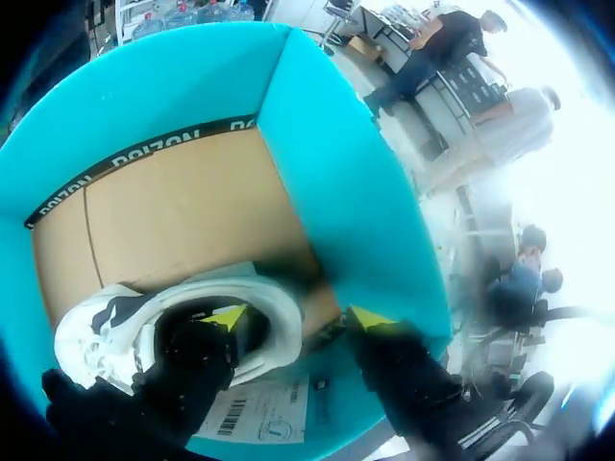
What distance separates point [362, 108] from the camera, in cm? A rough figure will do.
11 cm
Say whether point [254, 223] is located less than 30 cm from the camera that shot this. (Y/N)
Y
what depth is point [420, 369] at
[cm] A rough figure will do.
5 cm
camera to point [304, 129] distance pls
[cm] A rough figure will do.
17 cm
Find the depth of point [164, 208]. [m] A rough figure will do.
0.18 m
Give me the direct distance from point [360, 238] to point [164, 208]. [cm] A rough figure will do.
20 cm
